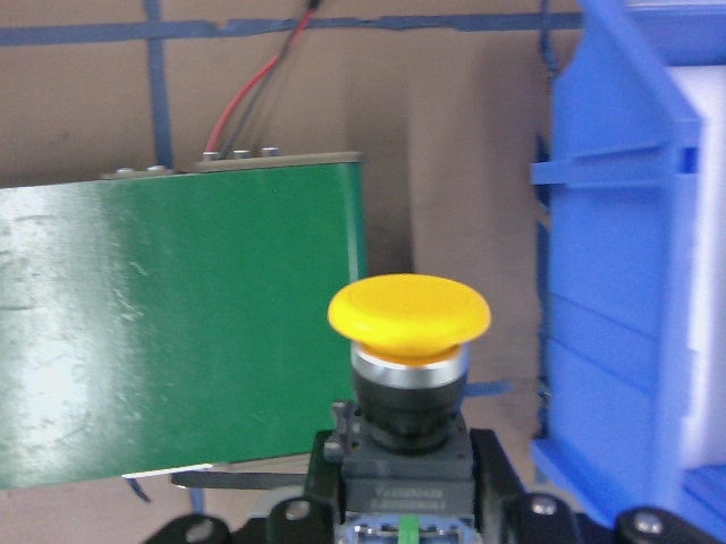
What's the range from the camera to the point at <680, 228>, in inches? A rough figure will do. 9
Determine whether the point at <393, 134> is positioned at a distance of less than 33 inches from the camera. Yes
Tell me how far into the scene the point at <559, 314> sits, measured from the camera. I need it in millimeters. 338
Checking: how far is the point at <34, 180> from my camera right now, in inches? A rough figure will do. 13
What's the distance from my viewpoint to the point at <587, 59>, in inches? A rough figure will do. 11
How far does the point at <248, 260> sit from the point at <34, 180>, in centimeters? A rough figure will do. 16
